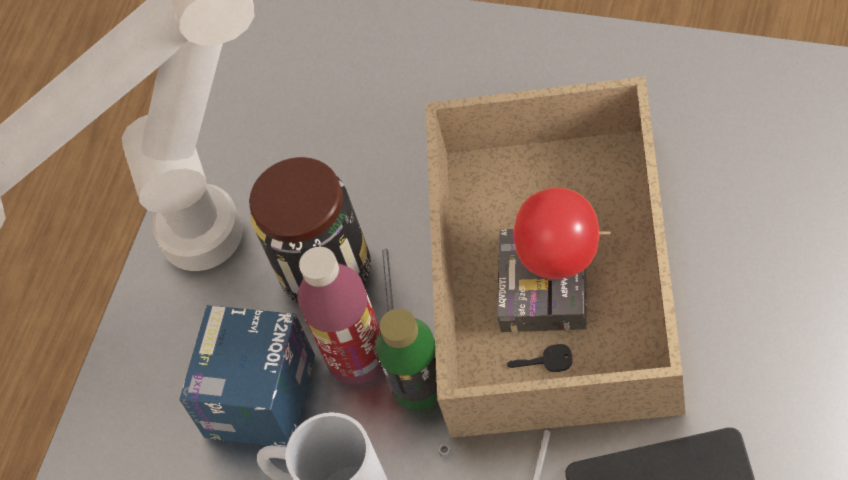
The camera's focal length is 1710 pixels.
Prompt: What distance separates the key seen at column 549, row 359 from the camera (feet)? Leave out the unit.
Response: 4.9

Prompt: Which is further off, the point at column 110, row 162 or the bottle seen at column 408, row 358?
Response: point at column 110, row 162

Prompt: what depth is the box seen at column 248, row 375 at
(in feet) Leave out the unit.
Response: 4.7

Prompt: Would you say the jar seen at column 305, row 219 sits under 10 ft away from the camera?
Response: Yes

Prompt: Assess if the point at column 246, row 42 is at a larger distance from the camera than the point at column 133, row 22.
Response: Yes

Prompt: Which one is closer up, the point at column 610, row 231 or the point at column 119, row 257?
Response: point at column 610, row 231

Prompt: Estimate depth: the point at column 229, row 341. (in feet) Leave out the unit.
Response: 4.8

